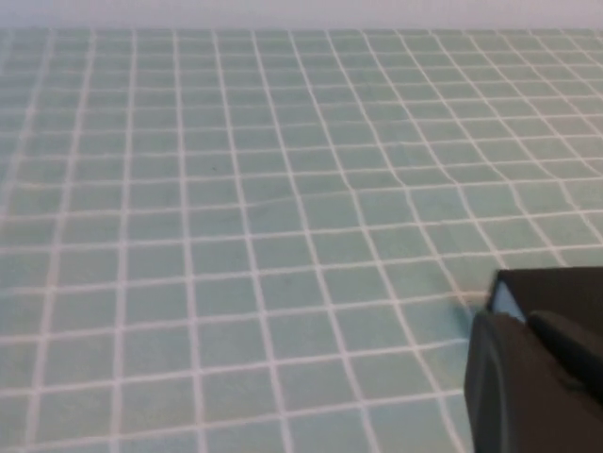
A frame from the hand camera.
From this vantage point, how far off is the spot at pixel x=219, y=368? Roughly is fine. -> About 14 in.
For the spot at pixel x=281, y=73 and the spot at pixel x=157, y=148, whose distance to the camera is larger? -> The spot at pixel x=281, y=73 is farther.
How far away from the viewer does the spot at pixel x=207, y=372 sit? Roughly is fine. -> I'd say 14 in.
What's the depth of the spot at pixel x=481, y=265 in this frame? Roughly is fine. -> It's roughly 17 in from the lens.
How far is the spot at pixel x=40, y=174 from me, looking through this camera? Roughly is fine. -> Depth: 19 in.
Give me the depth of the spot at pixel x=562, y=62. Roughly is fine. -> About 27 in.
